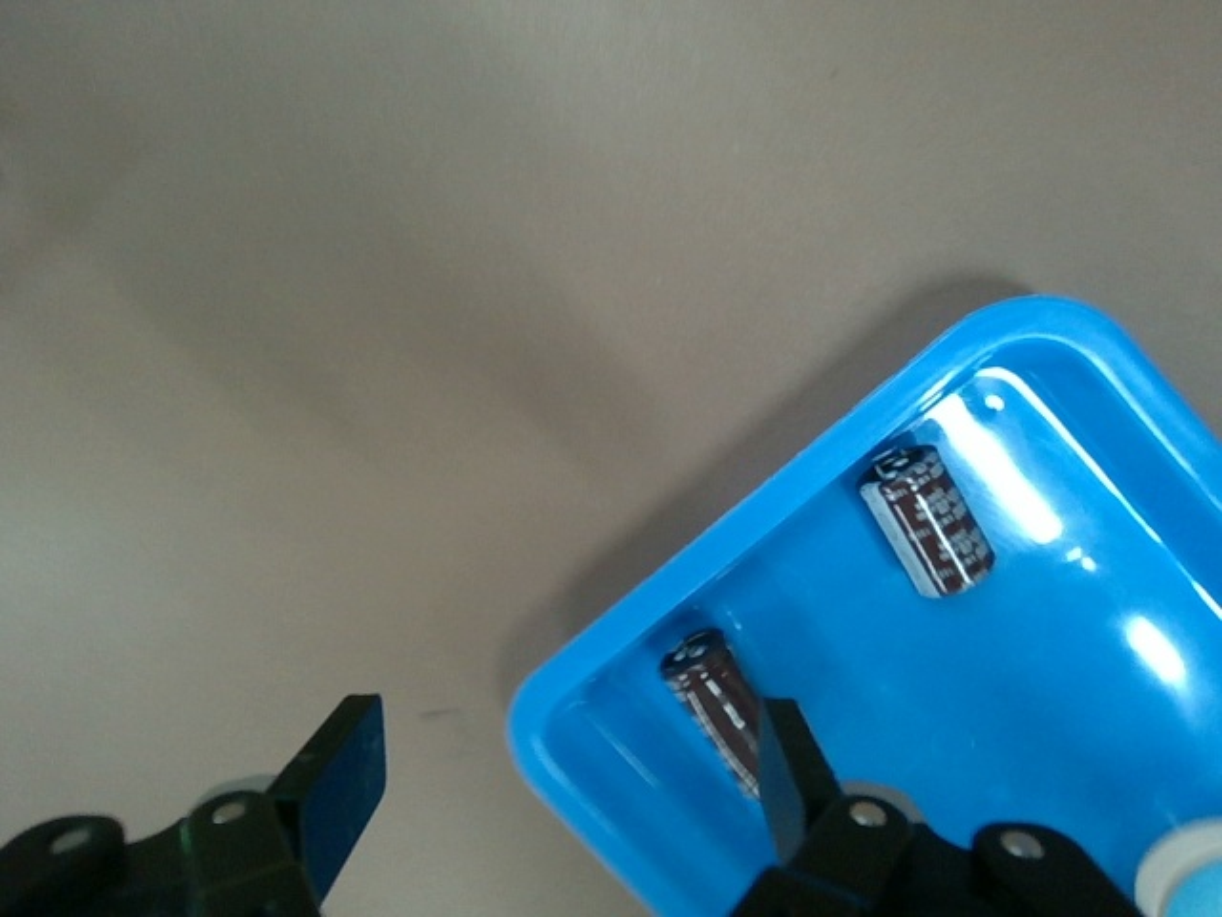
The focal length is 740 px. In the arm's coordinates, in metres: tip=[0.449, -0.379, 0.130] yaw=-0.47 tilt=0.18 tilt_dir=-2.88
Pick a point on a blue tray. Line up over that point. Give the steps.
Blue tray: at (1051, 696)
Spot straight below the gripper: (637, 550)
Error right in the image ~ 0.160 m
Error up in the image ~ -0.054 m
Image right, in the arm's axes = (cos(yaw), sin(yaw)) = (cos(-0.47), sin(-0.47)) = (0.892, -0.453)
Image up, in the arm's axes = (-sin(yaw), cos(yaw)) = (0.453, 0.892)
Move = error right * image right + error up * image up = 0.160 * (0.892, -0.453) + (-0.054) * (0.453, 0.892) = (0.118, -0.121) m
Target = tip + move = (0.449, -0.379) + (0.118, -0.121) = (0.567, -0.500) m
Length of the move = sqrt(0.118**2 + (-0.121)**2) = 0.169 m
Lined up to begin with (within 0.02 m)? 0.169 >= 0.02, so no
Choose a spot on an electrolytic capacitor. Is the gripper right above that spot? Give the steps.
Electrolytic capacitor: at (909, 491)
Spot straight below the gripper: (637, 550)
Error right in the image ~ 0.095 m
Error up in the image ~ 0.034 m
Image right, in the arm's axes = (cos(yaw), sin(yaw)) = (cos(-0.47), sin(-0.47)) = (0.892, -0.453)
Image up, in the arm's axes = (-sin(yaw), cos(yaw)) = (0.453, 0.892)
Move = error right * image right + error up * image up = 0.095 * (0.892, -0.453) + 0.034 * (0.453, 0.892) = (0.100, -0.013) m
Target = tip + move = (0.449, -0.379) + (0.100, -0.013) = (0.549, -0.392) m
Length of the move = sqrt(0.100**2 + (-0.013)**2) = 0.101 m
Lined up (within 0.02 m)? 0.101 >= 0.02, so no
